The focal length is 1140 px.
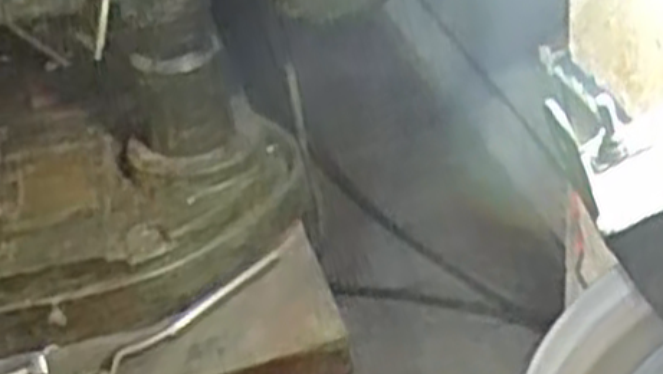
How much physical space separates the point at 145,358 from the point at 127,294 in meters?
0.077

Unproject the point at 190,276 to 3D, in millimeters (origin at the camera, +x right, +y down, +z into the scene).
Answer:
(-143, 91, 1161)

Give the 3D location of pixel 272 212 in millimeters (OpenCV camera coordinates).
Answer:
(-62, 27, 1208)

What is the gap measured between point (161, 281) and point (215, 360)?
0.372 feet

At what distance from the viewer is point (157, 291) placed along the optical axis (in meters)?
1.148

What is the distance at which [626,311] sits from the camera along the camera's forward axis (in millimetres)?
477

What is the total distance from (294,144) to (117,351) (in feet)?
1.076

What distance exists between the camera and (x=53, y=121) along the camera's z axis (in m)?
1.374

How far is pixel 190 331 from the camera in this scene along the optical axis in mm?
1133

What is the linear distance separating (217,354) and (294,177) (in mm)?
213

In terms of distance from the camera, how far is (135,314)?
1139 millimetres

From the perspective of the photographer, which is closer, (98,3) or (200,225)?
(98,3)

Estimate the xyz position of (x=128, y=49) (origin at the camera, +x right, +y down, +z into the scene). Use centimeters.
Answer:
(-21.5, -14.5, 122.0)

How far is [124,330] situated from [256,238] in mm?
170

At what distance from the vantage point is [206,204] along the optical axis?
120.7 cm

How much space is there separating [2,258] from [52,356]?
11.1 cm

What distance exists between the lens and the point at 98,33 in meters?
1.150

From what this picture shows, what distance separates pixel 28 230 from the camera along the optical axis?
3.967 feet

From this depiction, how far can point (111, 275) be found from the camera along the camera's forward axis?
3.752 ft
